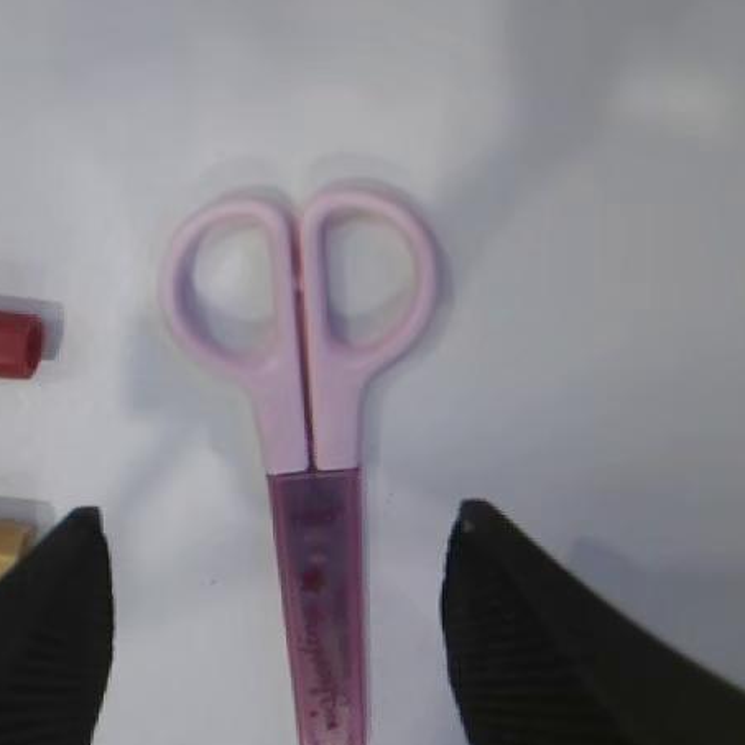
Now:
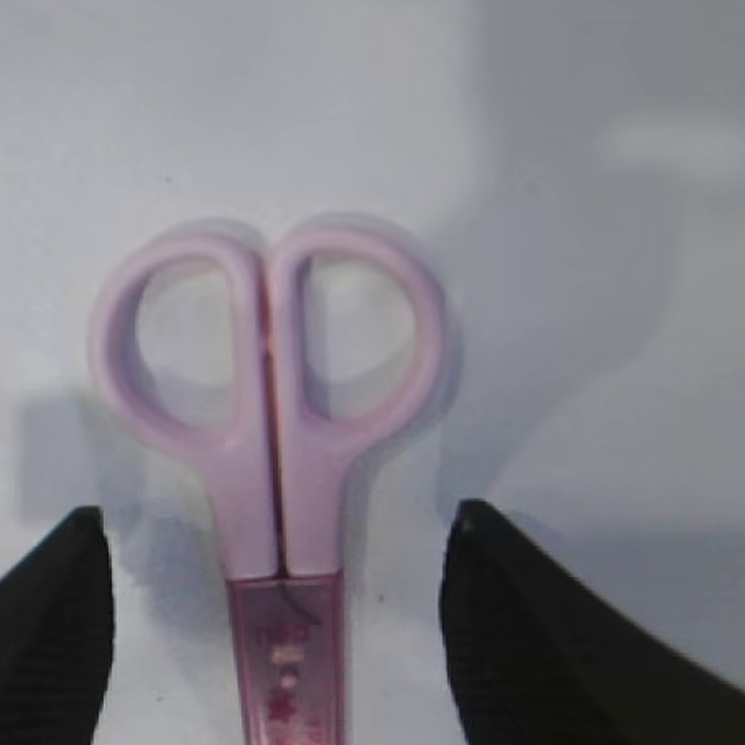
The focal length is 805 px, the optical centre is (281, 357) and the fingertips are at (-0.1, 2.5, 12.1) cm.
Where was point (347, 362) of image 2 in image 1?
[363, 298]
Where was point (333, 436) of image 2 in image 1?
[351, 357]
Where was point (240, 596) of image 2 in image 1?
[279, 487]
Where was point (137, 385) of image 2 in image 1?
[196, 321]
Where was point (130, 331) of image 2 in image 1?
[190, 277]
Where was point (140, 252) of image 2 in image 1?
[199, 212]
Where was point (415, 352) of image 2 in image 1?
[414, 291]
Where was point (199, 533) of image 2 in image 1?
[245, 438]
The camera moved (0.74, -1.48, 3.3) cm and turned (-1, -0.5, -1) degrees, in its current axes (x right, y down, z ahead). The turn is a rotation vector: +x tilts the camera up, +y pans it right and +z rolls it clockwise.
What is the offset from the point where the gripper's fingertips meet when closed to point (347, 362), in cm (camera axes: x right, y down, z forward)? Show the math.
In image 1: (363, 298)
Lens distortion: small
Without the rotation = (363, 298) rotated by (1, 0.5, 1) degrees = (371, 285)
Shift in y = 285 - 362 = -77 px
Pixels from centre = 285 - 357 = -72 px
Depth = (focal length · move down - pixels from centre · move ahead) / shift = (805 · (-1.48) - (-72) · 3.3) / (-77) = (-1191.4 - (-237.6)) / (-77) = -953.8 / (-77) = 12.4 cm
Right of the camera = (x - centre x) · depth / focal length = (347 - 281) · 12.4 / 805 = 1.0 cm
Down from the camera = (y - centre y) · depth / focal length = (362 - 357) · 12.4 / 805 = 0.1 cm
Offset = (right, down, depth) - fingertips = (1.0, 0.1, 12.4) - (-0.1, 2.5, 12.1) = (1.1, -2.4, 0.3) cm
Would the fingertips close on that exact spot? no
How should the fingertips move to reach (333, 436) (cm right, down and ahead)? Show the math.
In image 1: (351, 357)
Lens distortion: small
Without the rotation = (351, 357) rotated by (1, 0.5, 1) degrees = (358, 344)
Shift in y = 344 - 436 = -92 px
Pixels from centre = 344 - 357 = -13 px
Depth = (focal length · move down - pixels from centre · move ahead) / shift = (805 · (-1.48) - (-13) · 3.3) / (-92) = (-1191.4 - (-42.9)) / (-92) = -1148.5 / (-92) = 12.5 cm
Right of the camera = (x - centre x) · depth / focal length = (333 - 281) · 12.5 / 805 = 0.8 cm
Down from the camera = (y - centre y) · depth / focal length = (436 - 357) · 12.5 / 805 = 1.2 cm
Offset = (right, down, depth) - fingertips = (0.8, 1.2, 12.5) - (-0.1, 2.5, 12.1) = (0.9, -1.3, 0.4) cm
Would the fingertips close on that exact spot? maybe
